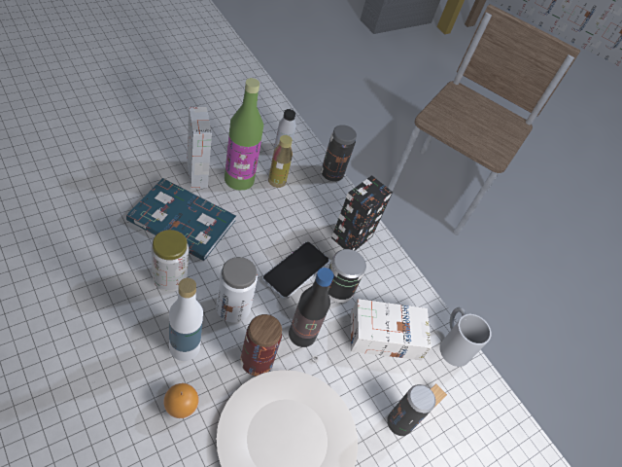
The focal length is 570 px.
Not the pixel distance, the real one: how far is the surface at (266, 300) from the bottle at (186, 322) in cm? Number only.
26.4
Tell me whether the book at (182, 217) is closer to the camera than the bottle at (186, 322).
no
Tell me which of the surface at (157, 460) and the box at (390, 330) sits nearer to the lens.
surface at (157, 460)
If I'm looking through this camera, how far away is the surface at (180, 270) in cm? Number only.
115.6
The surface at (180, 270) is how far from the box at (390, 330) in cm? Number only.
44.7
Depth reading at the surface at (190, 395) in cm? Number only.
102.8
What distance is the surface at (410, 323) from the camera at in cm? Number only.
120.2
